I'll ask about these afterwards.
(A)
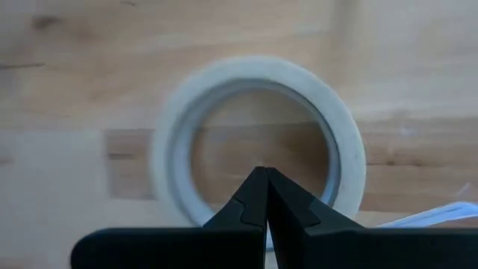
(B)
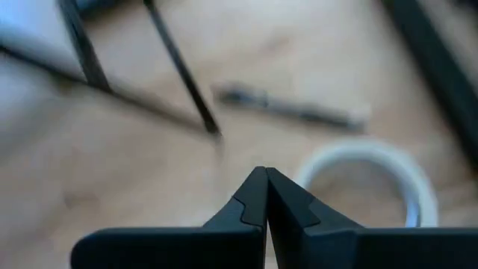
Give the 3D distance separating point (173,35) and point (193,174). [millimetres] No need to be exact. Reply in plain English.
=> Somewhere around 155 mm.
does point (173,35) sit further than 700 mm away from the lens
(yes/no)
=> No
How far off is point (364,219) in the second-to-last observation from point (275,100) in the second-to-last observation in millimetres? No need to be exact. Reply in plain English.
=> Roughly 74 mm.
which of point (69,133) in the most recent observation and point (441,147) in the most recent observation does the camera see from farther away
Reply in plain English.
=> It's point (69,133) in the most recent observation.
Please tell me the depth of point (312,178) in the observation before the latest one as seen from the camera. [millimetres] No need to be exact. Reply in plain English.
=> 121 mm, roughly.
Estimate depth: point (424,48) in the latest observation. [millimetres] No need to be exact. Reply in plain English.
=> Maybe 188 mm.
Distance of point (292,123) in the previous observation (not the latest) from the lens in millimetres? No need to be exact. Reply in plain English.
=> Roughly 119 mm from the viewpoint.
